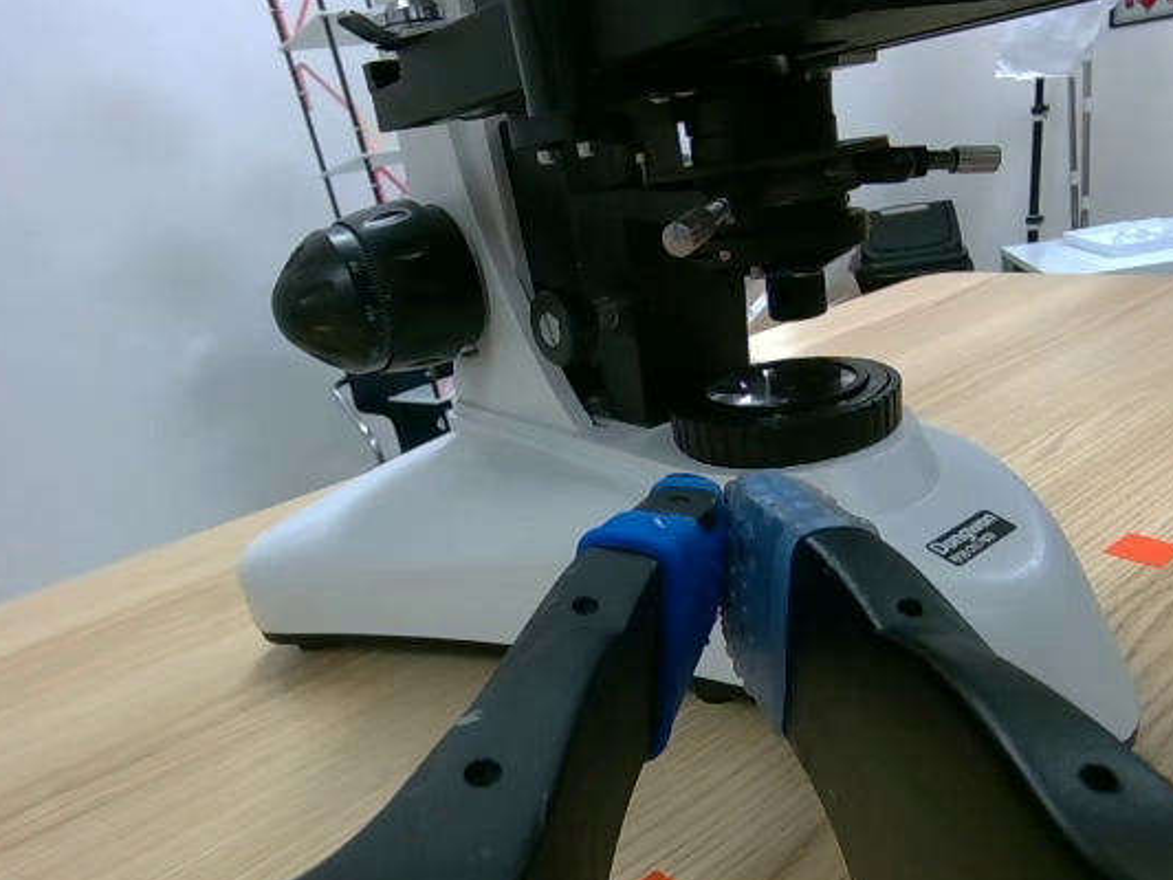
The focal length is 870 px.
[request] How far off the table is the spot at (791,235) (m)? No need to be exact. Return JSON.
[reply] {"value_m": 0.13}
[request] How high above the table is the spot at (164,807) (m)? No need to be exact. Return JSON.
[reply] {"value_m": 0.00}
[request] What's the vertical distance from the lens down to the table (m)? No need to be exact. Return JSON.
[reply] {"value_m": 0.16}
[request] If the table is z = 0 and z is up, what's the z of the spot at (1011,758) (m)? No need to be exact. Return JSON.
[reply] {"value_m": 0.11}
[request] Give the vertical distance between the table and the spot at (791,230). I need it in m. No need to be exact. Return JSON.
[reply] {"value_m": 0.13}
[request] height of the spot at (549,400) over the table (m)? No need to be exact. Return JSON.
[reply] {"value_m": 0.08}
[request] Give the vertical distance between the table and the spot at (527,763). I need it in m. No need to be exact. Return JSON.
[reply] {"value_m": 0.11}
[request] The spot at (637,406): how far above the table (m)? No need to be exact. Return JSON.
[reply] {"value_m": 0.08}
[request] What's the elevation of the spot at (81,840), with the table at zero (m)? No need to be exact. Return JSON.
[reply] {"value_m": 0.00}
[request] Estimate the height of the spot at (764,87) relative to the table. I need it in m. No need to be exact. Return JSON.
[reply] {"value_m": 0.16}
